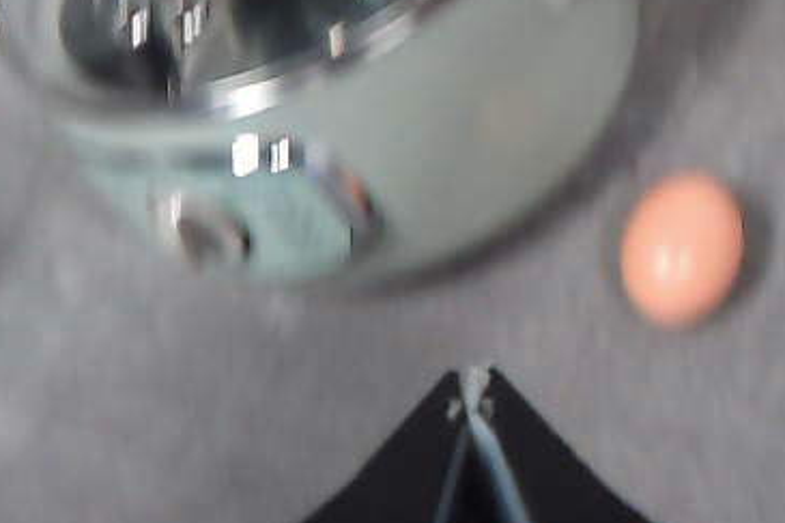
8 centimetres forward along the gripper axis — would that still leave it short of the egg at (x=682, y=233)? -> Yes.
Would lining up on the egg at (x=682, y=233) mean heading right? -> Yes.
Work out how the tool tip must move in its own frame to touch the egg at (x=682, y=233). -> Right: 7.5 centimetres, down: 6.0 centimetres and forward: 20.0 centimetres.
